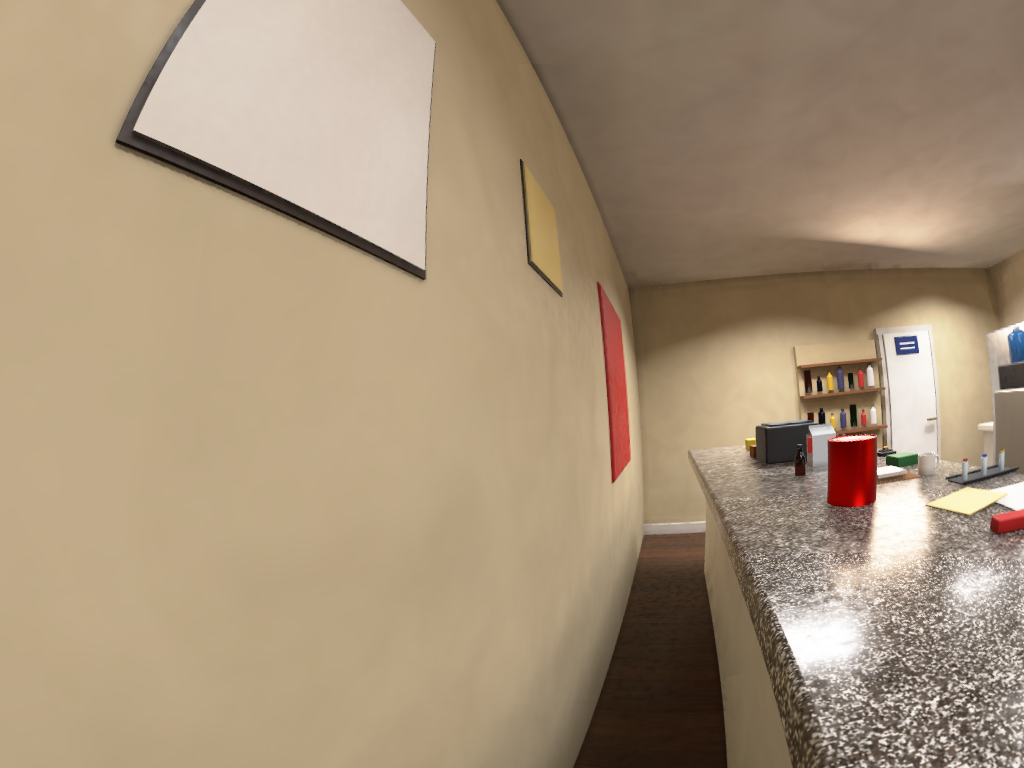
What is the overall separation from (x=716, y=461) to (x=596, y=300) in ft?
4.453

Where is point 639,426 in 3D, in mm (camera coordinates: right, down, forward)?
(1473, 491, 4542)

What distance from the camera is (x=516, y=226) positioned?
1.000 m

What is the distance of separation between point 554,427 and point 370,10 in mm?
1080

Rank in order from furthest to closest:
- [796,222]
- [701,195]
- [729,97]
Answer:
1. [796,222]
2. [701,195]
3. [729,97]

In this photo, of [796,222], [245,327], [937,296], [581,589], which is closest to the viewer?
[245,327]

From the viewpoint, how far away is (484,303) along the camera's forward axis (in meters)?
0.776

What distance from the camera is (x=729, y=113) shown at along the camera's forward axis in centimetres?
164.7

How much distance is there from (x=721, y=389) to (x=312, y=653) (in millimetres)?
4899

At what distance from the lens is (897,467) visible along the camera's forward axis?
1.165 metres

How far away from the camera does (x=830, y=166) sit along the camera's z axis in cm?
191.6

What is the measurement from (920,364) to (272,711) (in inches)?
242.68

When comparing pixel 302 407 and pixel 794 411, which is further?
pixel 794 411

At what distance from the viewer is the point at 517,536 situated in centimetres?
83.1

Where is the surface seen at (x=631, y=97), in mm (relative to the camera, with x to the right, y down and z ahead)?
(598, -1433, 1631)

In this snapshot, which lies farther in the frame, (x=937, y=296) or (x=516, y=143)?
(x=937, y=296)

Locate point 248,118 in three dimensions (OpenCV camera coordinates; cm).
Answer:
(-24.8, -25.0, 27.0)

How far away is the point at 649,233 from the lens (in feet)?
10.765

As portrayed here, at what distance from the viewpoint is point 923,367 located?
10.668ft

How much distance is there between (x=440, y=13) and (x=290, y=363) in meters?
0.886

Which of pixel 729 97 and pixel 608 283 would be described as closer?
pixel 729 97

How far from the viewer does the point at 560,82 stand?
154.8cm

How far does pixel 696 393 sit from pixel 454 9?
4.584m
